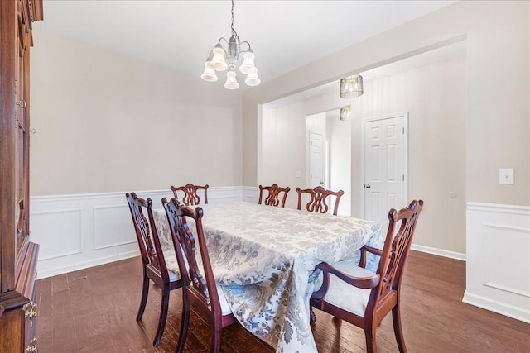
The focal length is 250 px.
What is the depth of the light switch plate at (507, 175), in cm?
195.1
